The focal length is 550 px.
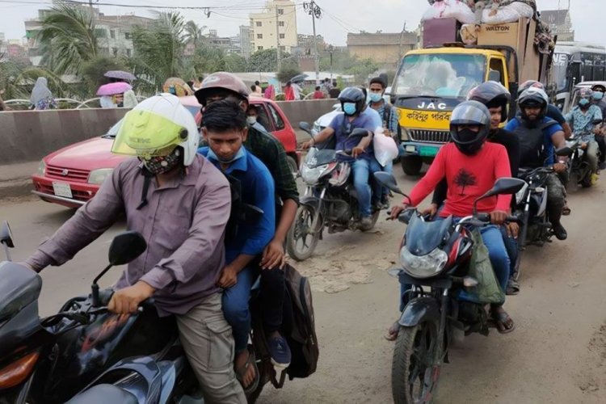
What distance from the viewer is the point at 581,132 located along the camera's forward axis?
9.38 m

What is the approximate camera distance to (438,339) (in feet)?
10.5

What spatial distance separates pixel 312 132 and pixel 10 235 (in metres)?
4.49

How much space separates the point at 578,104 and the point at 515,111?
124 centimetres

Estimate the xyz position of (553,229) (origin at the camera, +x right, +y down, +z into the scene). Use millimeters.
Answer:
(2670, 289, 5918)

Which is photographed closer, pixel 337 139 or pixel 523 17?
pixel 337 139

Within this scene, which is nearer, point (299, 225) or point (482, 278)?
point (482, 278)

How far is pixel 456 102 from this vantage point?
386 inches

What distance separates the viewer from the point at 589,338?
161 inches

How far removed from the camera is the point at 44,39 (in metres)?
16.5

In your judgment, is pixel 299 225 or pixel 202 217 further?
pixel 299 225

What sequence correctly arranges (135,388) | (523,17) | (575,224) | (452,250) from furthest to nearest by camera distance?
1. (523,17)
2. (575,224)
3. (452,250)
4. (135,388)

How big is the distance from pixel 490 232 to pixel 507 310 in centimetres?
132

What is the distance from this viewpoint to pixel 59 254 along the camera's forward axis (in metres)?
2.23

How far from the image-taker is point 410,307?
10.1 ft

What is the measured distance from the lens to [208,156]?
273 cm

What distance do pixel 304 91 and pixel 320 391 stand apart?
2332 centimetres

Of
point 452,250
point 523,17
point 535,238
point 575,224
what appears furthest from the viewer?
point 523,17

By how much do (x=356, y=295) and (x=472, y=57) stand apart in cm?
698

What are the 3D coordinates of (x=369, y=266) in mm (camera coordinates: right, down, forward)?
(681, 656, 5664)

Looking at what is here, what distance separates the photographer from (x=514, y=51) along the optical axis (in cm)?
1120

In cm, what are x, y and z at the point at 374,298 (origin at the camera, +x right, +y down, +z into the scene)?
(62, 84, 483)

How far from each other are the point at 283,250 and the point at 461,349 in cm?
188
